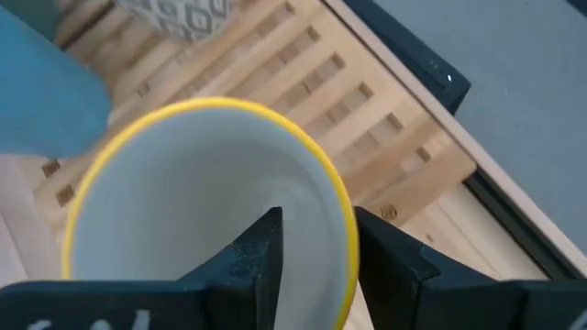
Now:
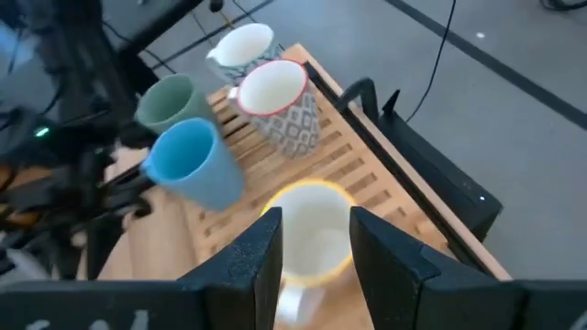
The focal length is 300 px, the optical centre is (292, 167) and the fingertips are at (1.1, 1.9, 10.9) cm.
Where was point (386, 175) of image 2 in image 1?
[360, 57]
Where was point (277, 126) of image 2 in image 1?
out of view
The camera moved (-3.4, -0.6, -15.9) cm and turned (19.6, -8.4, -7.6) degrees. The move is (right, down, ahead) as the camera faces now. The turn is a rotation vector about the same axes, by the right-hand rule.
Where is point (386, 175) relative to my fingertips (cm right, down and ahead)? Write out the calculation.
Same point in image 1: (360, 57)
Lens distortion: small
Without the rotation = (360, 57) rotated by (-19.6, 8.4, 7.6) degrees = (410, 174)
Disparity in x = 410 - 386 = 24 px
Pixels from centre = 410 - 292 = 118 px
Depth = (focal length × move right - pixels from centre × move ahead) / disparity = (300 × (-3.4) - 118 × (-15.9)) / 24 = (-1020 - (-1876.2)) / 24 = 856.2 / 24 = 35.7 cm
Right of the camera = (x - centre x) × depth / focal length = (386 - 292) × 35.7 / 300 = 11.2 cm
Down from the camera = (y - centre y) × depth / focal length = (175 - 167) × 35.7 / 300 = 1.0 cm
Offset = (right, down, depth) - fingertips = (11.2, 1.0, 35.7) - (1.1, 1.9, 10.9) = (10.1, -0.9, 24.8) cm
Is that point where the fingertips would close? no
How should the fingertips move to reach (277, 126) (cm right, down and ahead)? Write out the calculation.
Same point in image 1: out of view, so can't triangulate
Depth ≈ 32.9 cm
Right of the camera = (x - centre x) × depth / focal length = (277 - 292) × 32.9 / 300 = -1.6 cm
Down from the camera = (y - centre y) × depth / focal length = (126 - 167) × 32.9 / 300 = -4.5 cm
Offset = (right, down, depth) - fingertips = (-1.6, -4.5, 32.9) - (1.1, 1.9, 10.9) = (-2.7, -6.4, 22.0) cm
Is that point where the fingertips would close? no
